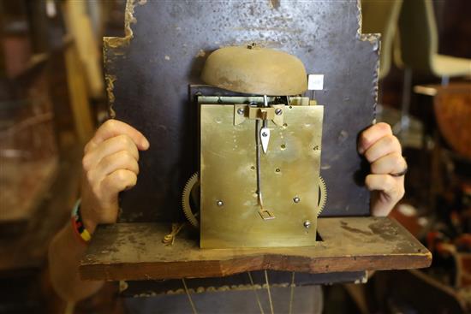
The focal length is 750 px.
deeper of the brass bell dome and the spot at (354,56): The spot at (354,56).
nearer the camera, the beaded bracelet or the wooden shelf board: The wooden shelf board.
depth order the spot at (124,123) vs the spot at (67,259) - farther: The spot at (67,259).
